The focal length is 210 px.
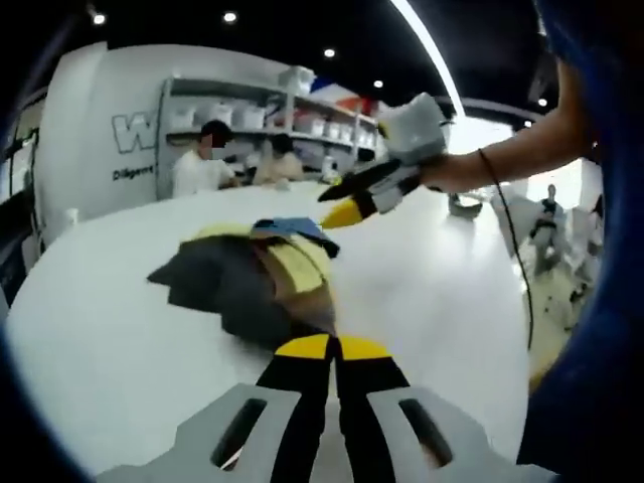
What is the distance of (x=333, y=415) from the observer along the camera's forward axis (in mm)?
108

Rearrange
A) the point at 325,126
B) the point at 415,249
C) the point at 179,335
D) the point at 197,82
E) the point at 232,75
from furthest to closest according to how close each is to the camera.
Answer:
the point at 325,126
the point at 232,75
the point at 197,82
the point at 415,249
the point at 179,335

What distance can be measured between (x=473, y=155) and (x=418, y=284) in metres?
0.20

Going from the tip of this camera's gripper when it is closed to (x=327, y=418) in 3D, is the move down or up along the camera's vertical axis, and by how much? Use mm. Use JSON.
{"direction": "down", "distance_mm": 65}

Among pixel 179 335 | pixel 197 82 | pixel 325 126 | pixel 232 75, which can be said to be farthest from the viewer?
pixel 325 126

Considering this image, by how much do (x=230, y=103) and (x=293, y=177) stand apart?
4.980 feet

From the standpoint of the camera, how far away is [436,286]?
269 mm

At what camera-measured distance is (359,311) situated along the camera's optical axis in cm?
21.6

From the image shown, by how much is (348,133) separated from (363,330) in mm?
3778

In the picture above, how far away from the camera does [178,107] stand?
5.489ft

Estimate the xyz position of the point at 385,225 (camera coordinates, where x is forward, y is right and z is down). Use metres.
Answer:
(0.532, 0.151, -0.042)

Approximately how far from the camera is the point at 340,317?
205 millimetres

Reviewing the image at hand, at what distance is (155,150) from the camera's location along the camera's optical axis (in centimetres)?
168.9

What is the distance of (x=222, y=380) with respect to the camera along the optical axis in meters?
0.12

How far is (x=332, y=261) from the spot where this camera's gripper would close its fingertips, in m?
0.20

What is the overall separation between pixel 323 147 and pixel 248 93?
1844 mm

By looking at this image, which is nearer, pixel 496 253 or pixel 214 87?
pixel 496 253

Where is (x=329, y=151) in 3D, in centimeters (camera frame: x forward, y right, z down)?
(377.6, 5.0, -171.5)

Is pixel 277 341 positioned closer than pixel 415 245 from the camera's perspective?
Yes

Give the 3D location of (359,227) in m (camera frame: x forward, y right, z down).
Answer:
(0.503, 0.078, -0.035)

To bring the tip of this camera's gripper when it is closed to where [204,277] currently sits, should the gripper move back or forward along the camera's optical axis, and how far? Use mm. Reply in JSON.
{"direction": "forward", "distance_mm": 95}

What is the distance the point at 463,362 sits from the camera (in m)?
0.14

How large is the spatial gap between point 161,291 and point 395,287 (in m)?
0.31

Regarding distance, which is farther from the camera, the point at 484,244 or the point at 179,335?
the point at 484,244

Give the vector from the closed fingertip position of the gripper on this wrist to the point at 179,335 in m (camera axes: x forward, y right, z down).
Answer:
(0.028, -0.137, 0.038)

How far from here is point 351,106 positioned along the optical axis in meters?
3.91

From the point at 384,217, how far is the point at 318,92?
3.74 metres
